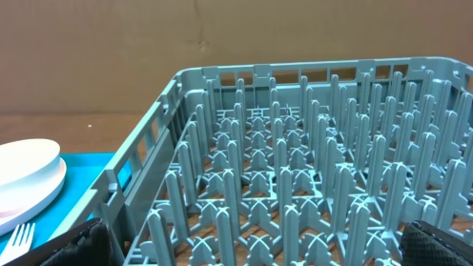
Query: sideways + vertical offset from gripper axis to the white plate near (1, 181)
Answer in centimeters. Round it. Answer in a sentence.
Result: The alignment correction needed for the white plate near (1, 181) in the tool frame is 31 centimeters left and 15 centimeters down.
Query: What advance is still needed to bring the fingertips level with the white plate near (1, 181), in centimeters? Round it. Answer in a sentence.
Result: The gripper's remaining advance to be level with the white plate near (1, 181) is 23 centimeters.
